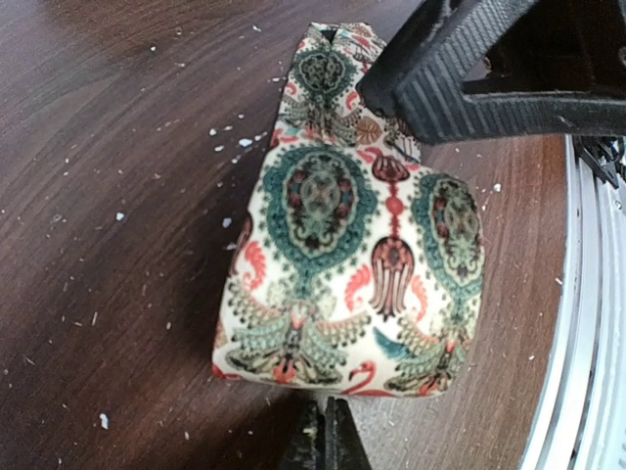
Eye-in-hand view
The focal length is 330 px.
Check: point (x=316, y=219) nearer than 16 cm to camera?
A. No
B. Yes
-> B. Yes
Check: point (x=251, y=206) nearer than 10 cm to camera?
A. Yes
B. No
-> A. Yes
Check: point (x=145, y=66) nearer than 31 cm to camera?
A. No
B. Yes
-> B. Yes
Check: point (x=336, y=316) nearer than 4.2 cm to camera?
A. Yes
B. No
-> B. No
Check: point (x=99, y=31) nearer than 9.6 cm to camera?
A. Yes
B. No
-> B. No
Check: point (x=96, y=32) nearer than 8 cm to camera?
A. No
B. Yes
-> A. No
